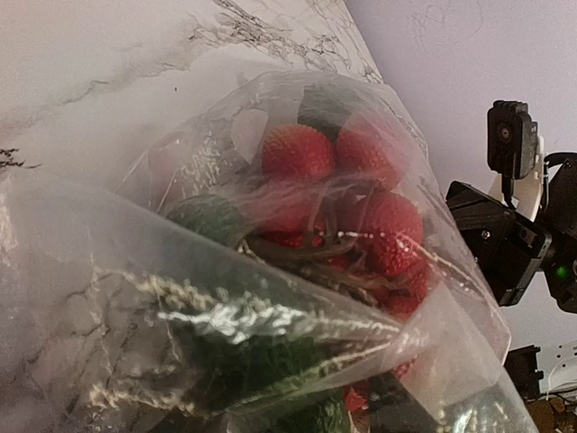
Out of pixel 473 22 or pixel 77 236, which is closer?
pixel 77 236

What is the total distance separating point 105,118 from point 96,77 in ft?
0.066

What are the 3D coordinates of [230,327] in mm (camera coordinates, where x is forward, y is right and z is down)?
(85, -19, 31)

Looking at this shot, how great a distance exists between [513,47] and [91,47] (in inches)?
24.91

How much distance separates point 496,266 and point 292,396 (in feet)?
0.625

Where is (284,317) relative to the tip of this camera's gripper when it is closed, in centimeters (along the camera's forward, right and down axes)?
(-0.8, -0.4, -2.6)

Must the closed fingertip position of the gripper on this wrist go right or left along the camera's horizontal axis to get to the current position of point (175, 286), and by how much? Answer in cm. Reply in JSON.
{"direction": "left", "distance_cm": 3.8}

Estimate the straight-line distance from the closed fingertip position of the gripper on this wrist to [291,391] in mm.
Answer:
13

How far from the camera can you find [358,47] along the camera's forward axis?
441 millimetres

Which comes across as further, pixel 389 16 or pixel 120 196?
pixel 389 16

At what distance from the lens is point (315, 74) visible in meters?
0.254

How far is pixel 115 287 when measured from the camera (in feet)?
0.286

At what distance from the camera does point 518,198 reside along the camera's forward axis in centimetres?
19.0

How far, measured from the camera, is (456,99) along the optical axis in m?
0.489

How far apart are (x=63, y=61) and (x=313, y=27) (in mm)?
295

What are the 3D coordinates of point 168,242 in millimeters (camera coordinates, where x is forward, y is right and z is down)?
(93, -41, 6)

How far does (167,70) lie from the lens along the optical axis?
0.127 meters

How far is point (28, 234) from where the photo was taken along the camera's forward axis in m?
0.068

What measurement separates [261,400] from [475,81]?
606mm

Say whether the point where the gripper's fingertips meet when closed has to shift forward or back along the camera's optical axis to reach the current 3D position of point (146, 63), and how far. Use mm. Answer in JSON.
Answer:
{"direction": "forward", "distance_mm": 25}

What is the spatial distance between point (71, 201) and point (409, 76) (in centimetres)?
60.1

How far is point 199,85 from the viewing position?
0.466 feet

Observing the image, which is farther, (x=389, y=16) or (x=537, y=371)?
(x=389, y=16)

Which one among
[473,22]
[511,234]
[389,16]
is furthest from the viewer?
[389,16]

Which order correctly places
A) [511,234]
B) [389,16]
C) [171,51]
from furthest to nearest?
[389,16]
[511,234]
[171,51]

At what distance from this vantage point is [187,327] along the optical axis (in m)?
0.088

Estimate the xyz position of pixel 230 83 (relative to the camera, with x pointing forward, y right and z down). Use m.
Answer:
(0.163, -0.037, -0.081)
